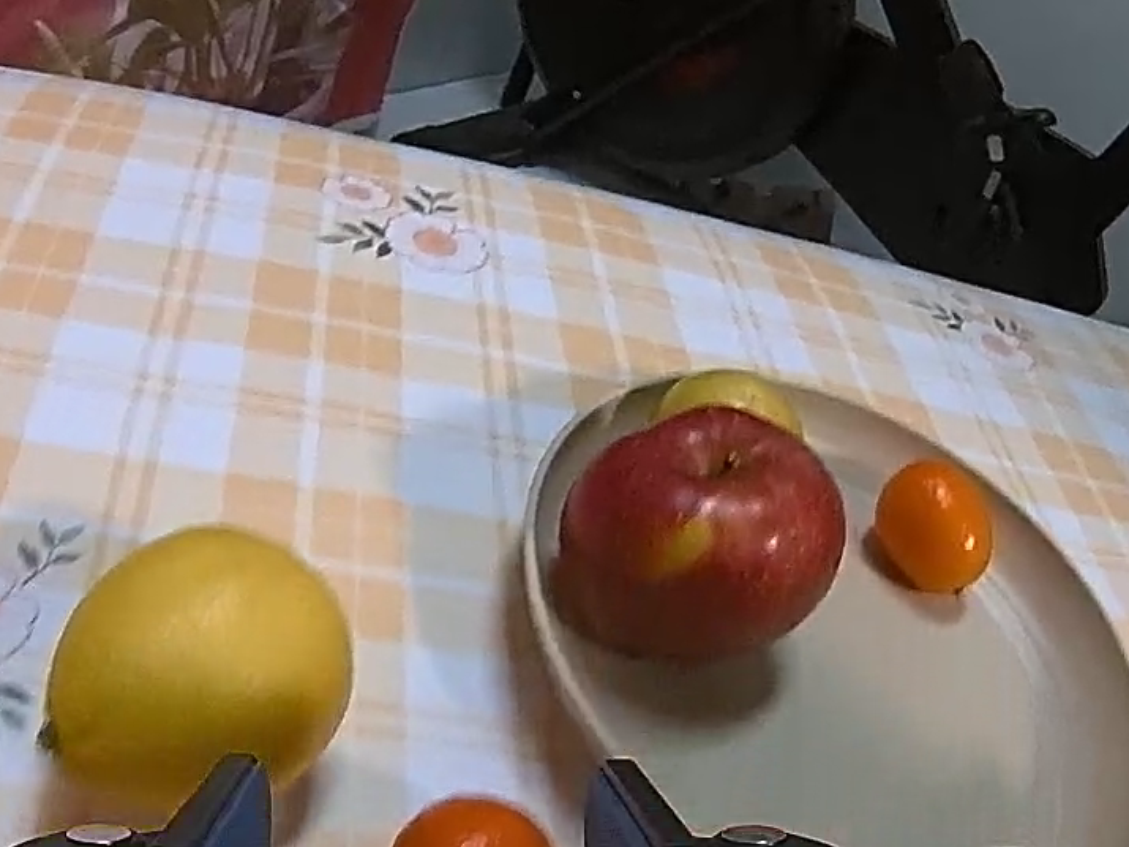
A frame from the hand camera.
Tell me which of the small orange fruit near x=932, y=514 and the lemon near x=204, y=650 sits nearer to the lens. The lemon
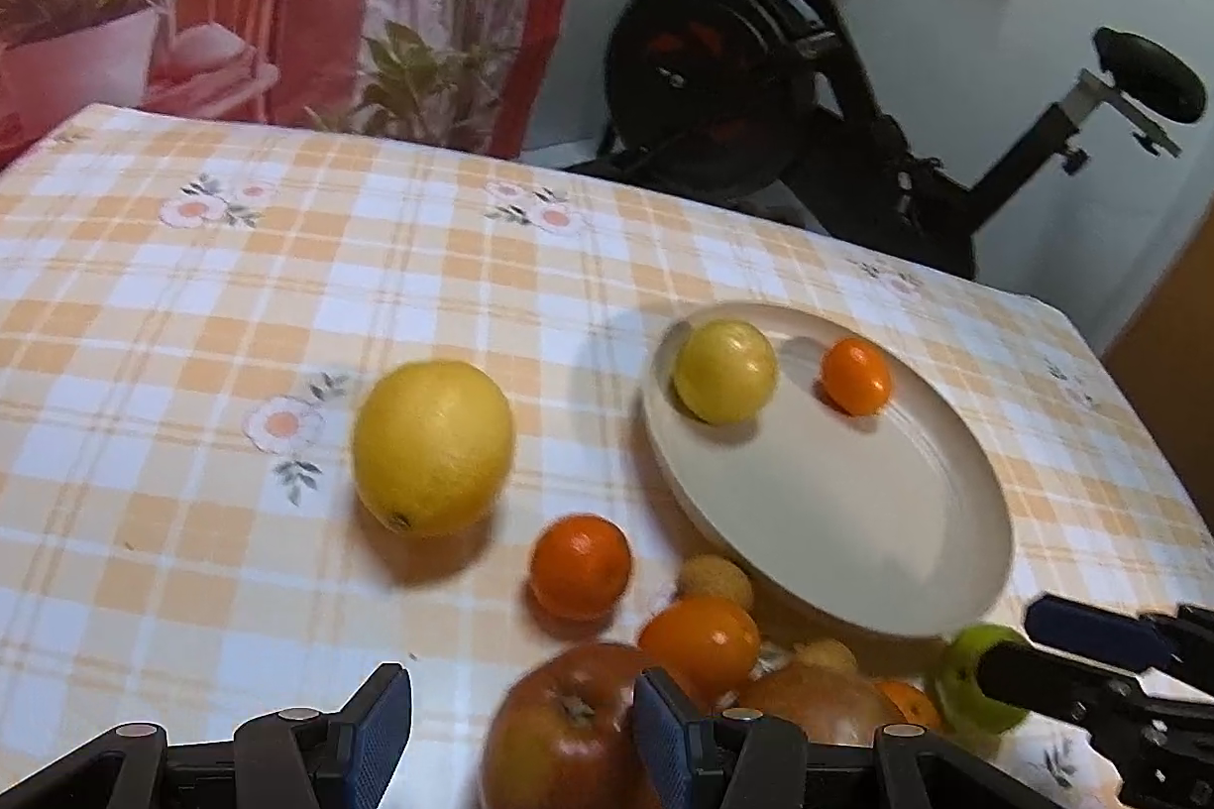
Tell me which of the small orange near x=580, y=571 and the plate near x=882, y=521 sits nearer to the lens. The small orange
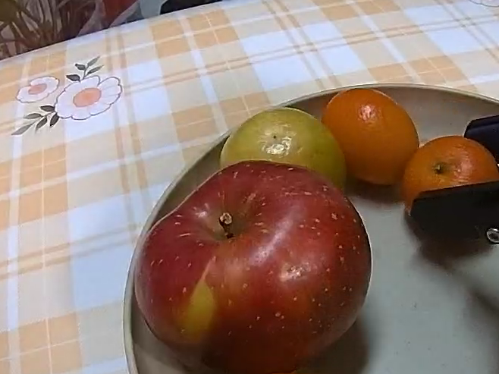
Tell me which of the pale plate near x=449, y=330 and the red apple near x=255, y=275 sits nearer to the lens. The red apple
